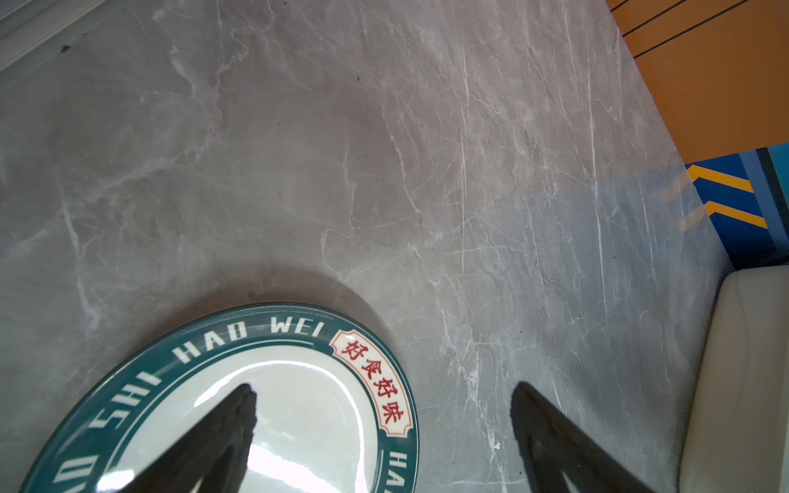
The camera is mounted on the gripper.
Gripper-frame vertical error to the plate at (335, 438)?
Down by 108 millimeters.
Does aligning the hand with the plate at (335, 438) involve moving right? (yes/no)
No.
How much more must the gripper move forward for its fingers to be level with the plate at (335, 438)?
About 51 millimeters.
